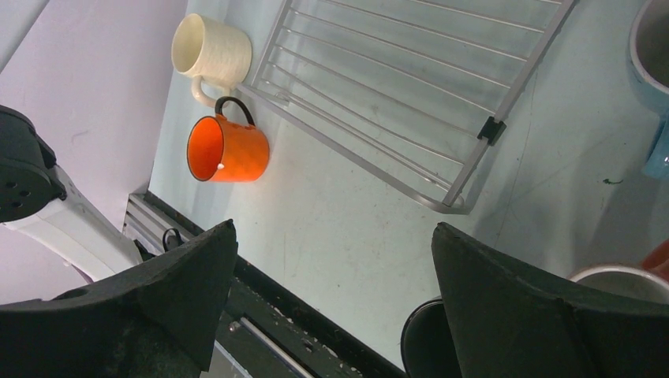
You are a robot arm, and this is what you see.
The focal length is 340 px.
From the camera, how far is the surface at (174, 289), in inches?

The camera is 3.6 inches from the surface at (174, 289).

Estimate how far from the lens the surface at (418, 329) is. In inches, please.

Its depth is about 11.0 inches.

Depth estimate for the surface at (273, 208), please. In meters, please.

I'd say 0.502 meters.

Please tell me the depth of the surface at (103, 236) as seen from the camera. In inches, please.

Close to 15.5 inches.

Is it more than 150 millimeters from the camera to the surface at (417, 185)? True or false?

true

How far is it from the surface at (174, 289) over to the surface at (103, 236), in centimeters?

Looks like 38.1 centimeters.

